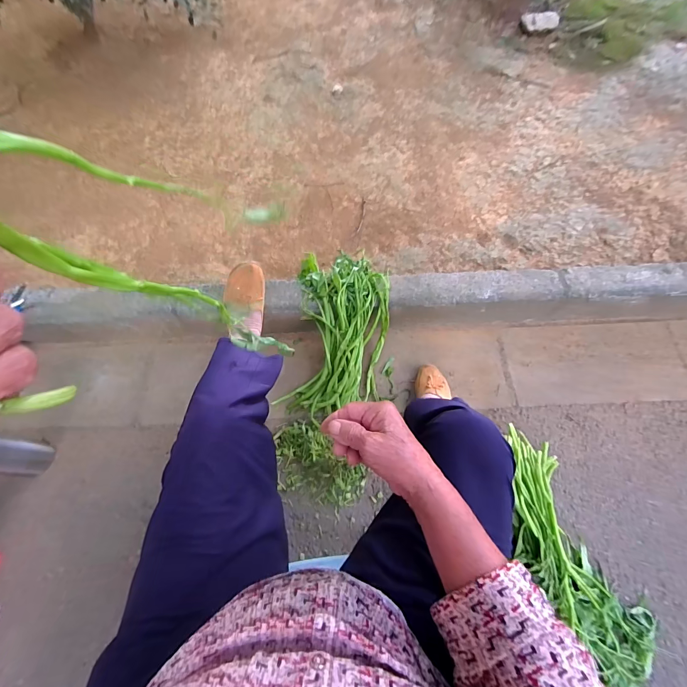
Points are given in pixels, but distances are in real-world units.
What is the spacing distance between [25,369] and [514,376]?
95.8 cm

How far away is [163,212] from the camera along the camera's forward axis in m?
1.044

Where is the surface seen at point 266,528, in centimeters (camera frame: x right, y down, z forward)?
(-10.5, 25.4, 44.6)

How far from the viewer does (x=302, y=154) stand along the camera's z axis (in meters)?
1.148

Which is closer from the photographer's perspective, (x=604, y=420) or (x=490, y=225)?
(x=604, y=420)

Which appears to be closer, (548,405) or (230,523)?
(230,523)

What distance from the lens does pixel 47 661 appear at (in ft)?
2.096

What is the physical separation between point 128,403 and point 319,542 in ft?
2.014

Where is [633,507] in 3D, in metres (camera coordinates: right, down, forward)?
(0.654, 0.370, 0.734)

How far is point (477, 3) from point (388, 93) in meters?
0.765

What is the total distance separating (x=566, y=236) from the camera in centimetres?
99.3

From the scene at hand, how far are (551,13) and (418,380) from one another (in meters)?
1.706

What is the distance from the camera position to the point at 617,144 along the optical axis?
1.169 meters

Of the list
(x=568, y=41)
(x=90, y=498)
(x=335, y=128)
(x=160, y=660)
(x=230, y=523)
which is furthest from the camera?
(x=568, y=41)

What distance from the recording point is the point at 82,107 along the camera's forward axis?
1.221 m

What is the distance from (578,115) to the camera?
1.239 metres

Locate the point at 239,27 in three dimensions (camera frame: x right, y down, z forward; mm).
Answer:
(-464, -1410, 1452)

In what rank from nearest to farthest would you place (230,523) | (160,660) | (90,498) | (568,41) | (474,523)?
1. (474,523)
2. (160,660)
3. (230,523)
4. (90,498)
5. (568,41)

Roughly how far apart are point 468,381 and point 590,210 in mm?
719

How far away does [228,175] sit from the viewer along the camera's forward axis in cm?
111.8

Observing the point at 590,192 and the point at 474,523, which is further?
the point at 590,192

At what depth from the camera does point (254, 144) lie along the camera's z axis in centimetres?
116.4

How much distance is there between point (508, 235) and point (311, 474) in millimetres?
895
